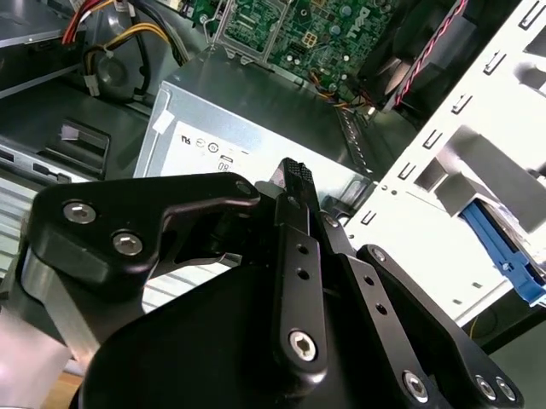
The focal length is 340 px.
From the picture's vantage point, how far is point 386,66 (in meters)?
0.24

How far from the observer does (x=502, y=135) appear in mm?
349

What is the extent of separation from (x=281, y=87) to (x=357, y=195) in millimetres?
126

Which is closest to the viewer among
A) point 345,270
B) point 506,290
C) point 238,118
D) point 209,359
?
point 209,359

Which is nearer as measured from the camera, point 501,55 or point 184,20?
point 501,55

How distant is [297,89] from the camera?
1.002 feet

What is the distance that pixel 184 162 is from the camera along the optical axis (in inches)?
8.43

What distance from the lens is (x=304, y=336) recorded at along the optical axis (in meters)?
0.07

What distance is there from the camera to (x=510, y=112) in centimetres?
33.5

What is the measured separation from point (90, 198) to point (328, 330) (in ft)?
0.21

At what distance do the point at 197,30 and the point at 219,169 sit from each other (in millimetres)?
167

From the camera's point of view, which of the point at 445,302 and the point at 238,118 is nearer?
the point at 238,118

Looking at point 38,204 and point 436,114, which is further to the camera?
point 436,114

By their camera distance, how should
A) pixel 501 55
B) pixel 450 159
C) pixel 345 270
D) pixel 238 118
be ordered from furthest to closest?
pixel 450 159 > pixel 238 118 > pixel 501 55 > pixel 345 270

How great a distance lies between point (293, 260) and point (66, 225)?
0.05 metres

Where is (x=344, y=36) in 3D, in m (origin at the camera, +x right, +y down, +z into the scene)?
(0.063, -0.146, 0.293)

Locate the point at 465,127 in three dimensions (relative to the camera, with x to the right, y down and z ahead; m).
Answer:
(0.200, -0.078, 0.347)

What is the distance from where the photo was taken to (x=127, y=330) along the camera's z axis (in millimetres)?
61

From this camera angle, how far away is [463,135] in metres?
0.35

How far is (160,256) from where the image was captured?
0.302 feet

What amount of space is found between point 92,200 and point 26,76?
9.64 inches

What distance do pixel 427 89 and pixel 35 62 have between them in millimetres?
280

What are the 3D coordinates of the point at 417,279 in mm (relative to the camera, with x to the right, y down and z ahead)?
(205, 109, 473)
